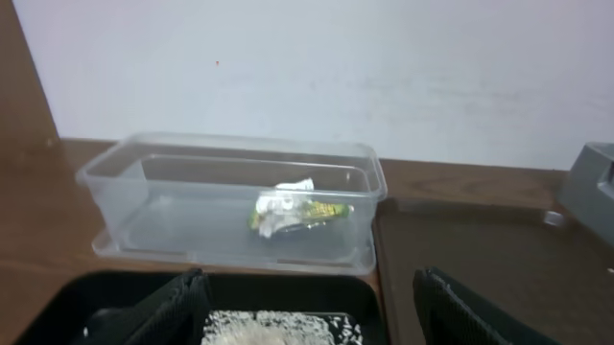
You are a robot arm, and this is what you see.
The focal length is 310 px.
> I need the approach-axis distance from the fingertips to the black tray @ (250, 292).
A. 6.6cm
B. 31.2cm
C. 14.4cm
C. 14.4cm
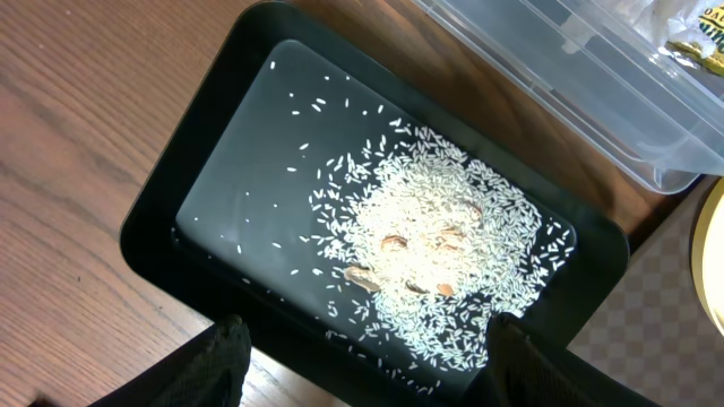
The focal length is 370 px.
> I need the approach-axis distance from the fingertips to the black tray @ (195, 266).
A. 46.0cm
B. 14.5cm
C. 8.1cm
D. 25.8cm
B. 14.5cm
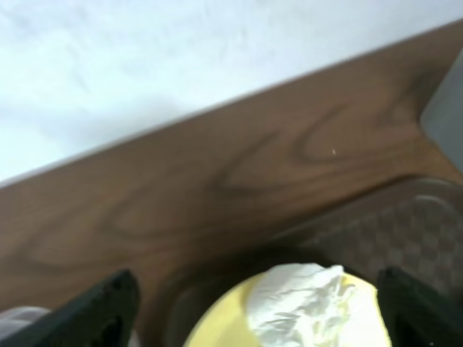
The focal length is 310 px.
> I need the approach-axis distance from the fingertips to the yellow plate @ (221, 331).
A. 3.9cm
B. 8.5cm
B. 8.5cm
